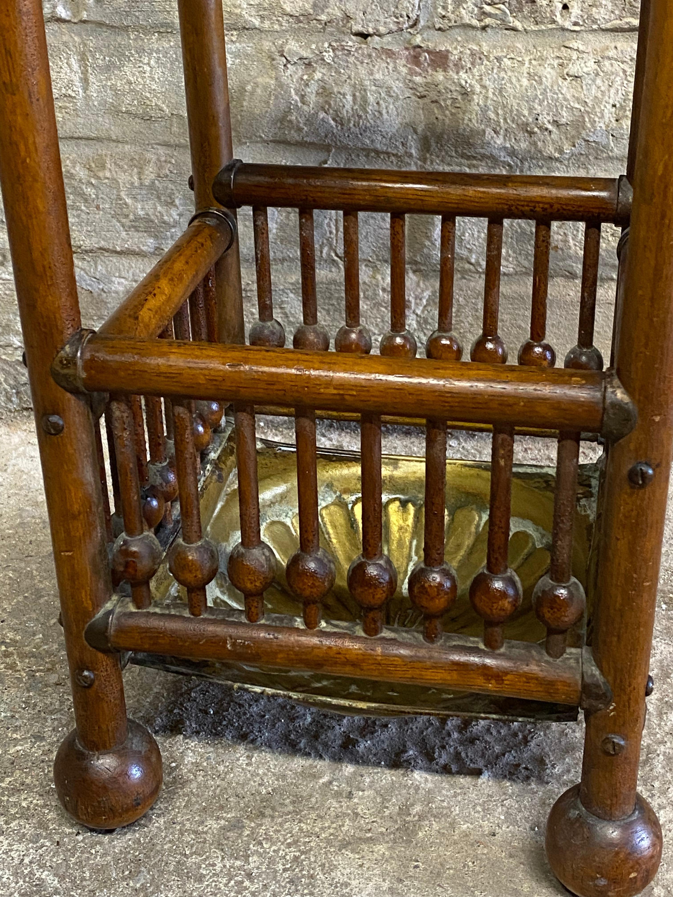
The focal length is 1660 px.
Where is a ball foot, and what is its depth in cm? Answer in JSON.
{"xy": [108, 779], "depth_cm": 78.6}
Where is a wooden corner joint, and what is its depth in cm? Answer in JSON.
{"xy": [617, 409], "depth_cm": 68.2}
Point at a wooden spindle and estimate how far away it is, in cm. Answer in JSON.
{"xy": [560, 577], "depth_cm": 73.0}
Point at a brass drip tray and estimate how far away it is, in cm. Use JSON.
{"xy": [401, 556], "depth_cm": 92.6}
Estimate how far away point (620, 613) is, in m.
0.716
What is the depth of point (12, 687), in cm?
90.6
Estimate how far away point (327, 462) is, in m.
0.960
